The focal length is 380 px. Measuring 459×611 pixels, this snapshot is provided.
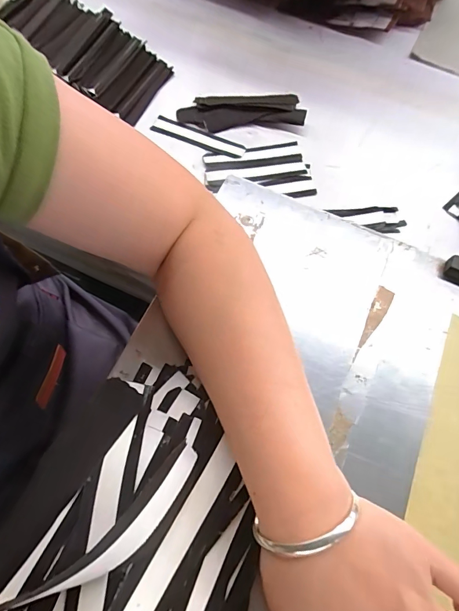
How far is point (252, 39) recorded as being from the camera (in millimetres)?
629

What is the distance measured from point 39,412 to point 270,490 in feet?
0.95

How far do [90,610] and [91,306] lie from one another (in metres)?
0.34

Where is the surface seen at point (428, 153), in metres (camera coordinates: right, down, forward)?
(0.288, -0.222, 0.566)

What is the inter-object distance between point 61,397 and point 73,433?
0.140ft

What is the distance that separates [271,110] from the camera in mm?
562

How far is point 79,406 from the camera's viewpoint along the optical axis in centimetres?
43.1

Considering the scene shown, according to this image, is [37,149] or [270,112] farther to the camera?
[270,112]

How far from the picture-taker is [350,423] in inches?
11.08

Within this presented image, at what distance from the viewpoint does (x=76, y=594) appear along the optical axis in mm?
207

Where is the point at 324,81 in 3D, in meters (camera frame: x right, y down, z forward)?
(0.142, -0.337, 0.579)

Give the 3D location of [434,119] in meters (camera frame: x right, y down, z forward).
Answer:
(0.306, -0.279, 0.583)

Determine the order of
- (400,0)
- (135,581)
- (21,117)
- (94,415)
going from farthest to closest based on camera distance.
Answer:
(400,0) > (94,415) > (135,581) > (21,117)

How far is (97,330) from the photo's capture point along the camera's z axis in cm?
46.2

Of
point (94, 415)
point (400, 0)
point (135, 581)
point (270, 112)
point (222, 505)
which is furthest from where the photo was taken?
point (400, 0)

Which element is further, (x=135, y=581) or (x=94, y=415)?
(x=94, y=415)

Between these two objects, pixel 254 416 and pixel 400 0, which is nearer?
pixel 254 416

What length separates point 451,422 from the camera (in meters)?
0.29

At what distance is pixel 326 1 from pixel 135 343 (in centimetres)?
68.5

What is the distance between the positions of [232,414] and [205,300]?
72mm

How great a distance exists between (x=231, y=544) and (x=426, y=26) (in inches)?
32.24

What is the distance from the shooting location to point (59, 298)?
45.6 centimetres

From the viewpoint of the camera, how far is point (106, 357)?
1.485ft
